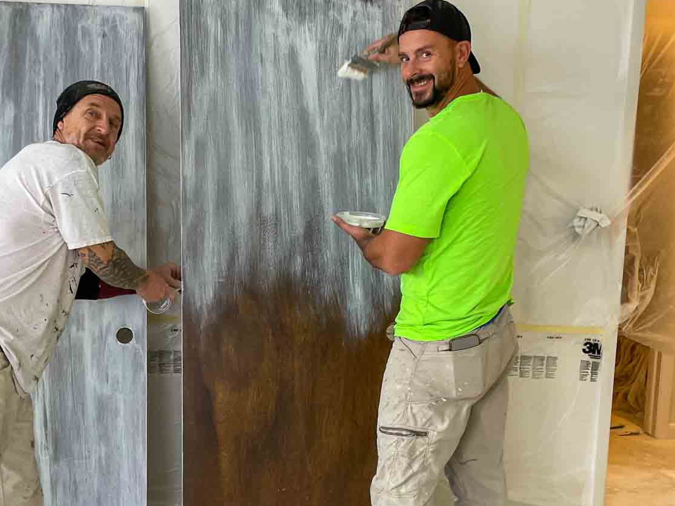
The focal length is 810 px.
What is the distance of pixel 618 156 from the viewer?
2.90 metres

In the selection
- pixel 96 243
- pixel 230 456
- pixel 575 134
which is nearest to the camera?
pixel 96 243

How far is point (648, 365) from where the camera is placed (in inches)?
179

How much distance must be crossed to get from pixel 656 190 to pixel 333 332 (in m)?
1.33

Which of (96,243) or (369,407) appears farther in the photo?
(369,407)

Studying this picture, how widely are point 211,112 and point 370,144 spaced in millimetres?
473

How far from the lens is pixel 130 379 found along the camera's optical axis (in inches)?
90.5

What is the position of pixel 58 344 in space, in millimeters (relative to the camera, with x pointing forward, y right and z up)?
(2261, -800, -262)

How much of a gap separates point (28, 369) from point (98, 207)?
43 centimetres

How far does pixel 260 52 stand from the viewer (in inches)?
93.4

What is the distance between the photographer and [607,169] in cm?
290

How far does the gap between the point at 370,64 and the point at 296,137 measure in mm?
308

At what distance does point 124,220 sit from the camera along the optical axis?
236 centimetres

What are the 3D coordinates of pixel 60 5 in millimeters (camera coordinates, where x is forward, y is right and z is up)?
(2330, -805, 717)

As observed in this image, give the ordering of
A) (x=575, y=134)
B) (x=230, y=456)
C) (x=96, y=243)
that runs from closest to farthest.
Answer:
(x=96, y=243)
(x=230, y=456)
(x=575, y=134)

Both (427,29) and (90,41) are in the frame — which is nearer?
(427,29)

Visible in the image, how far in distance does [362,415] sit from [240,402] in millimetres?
364

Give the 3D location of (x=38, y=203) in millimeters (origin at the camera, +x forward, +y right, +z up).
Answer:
(1847, -698, 117)

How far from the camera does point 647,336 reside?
3.00 metres

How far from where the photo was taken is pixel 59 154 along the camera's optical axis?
1.87 metres

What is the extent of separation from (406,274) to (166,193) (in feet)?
3.07

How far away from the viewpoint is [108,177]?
2338 mm

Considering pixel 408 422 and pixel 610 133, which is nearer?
pixel 408 422
